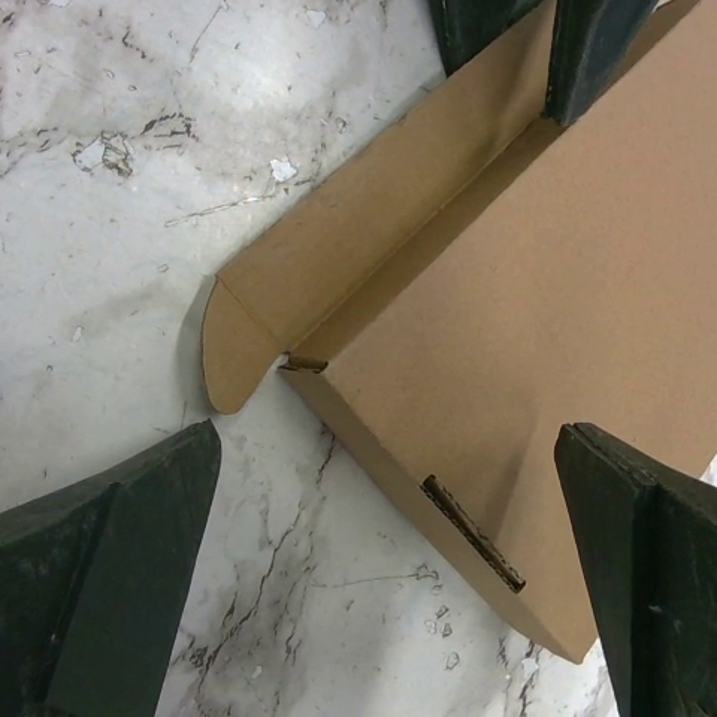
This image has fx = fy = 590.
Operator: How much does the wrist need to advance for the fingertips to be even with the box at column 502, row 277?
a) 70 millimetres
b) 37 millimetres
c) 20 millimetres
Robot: b
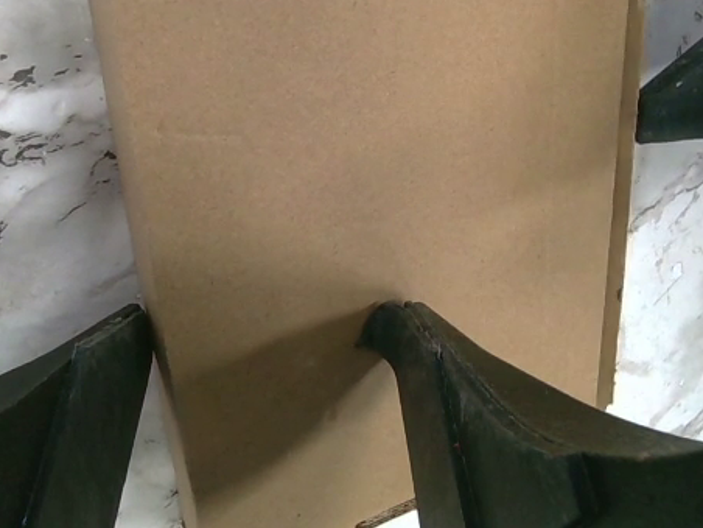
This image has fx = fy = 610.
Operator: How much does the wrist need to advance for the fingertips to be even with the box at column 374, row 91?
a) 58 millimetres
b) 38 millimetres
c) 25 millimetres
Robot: c
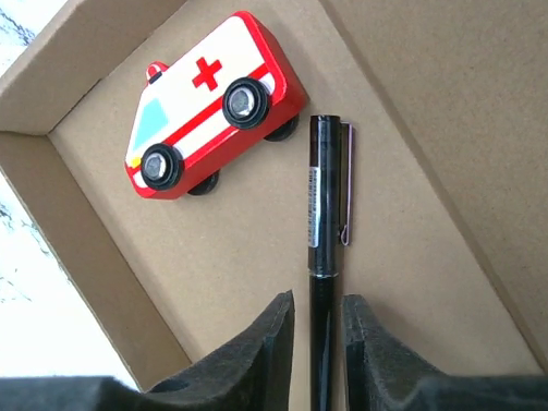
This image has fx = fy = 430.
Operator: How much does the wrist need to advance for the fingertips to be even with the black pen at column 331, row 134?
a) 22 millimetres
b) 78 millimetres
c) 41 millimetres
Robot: c
